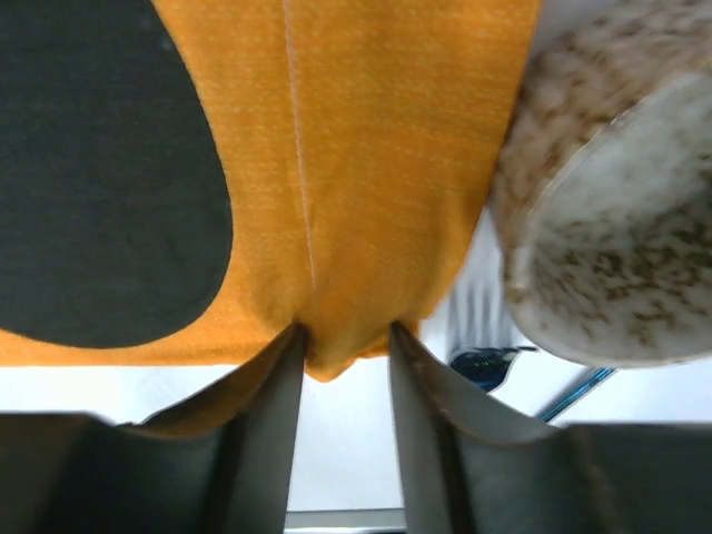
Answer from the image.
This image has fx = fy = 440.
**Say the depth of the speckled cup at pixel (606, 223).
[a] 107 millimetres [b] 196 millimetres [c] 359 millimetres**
[a]

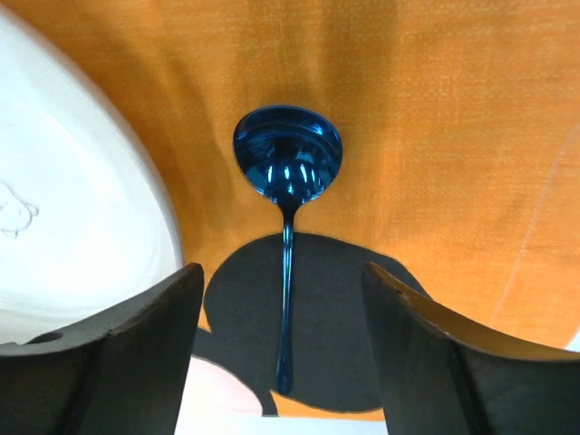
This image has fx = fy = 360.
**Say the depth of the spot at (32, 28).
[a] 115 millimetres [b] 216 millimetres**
[a]

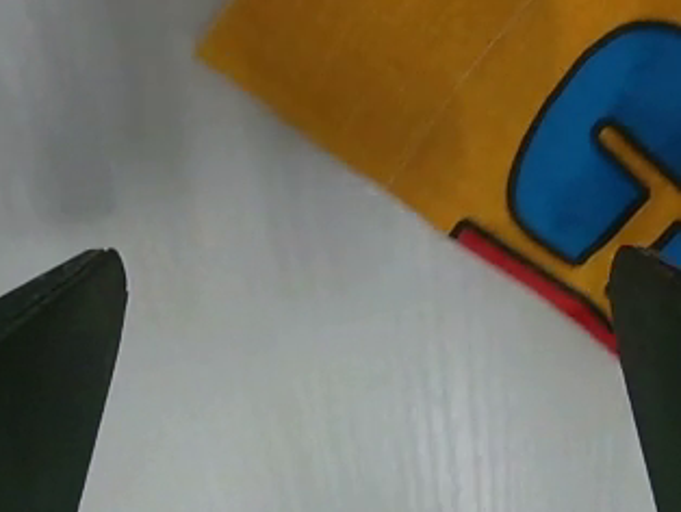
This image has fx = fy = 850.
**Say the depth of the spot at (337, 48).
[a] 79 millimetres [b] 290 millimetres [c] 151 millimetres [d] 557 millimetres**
[c]

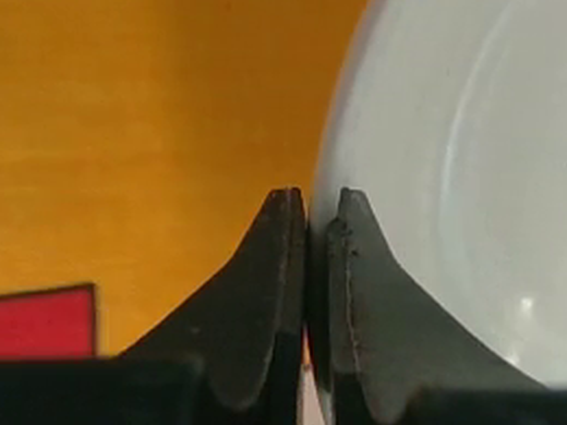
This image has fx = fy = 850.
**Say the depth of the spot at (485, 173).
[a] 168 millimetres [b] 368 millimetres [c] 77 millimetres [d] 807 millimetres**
[a]

